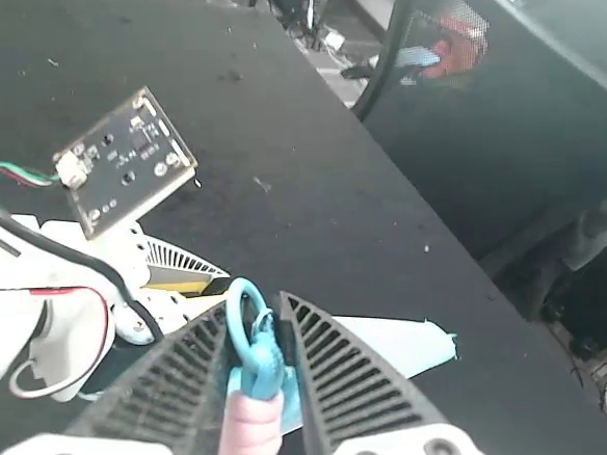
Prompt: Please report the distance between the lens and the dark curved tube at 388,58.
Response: Around 72.5 centimetres.

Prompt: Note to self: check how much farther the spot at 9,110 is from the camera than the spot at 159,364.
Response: Around 30.2 centimetres.

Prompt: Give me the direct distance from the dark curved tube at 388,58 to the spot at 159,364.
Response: Around 70.9 centimetres.

